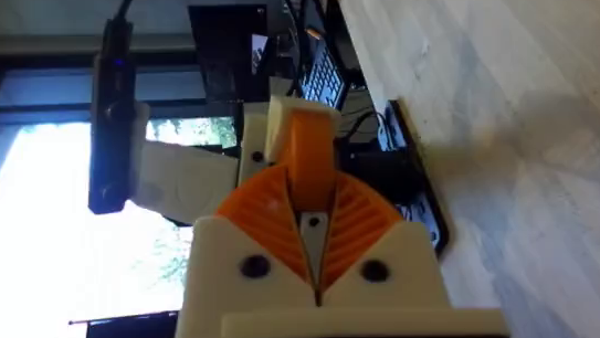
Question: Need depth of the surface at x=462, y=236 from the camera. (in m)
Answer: 0.36

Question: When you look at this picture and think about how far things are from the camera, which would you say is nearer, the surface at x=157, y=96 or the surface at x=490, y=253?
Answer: surface at x=490, y=253

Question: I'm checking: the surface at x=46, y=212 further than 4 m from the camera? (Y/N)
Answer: N

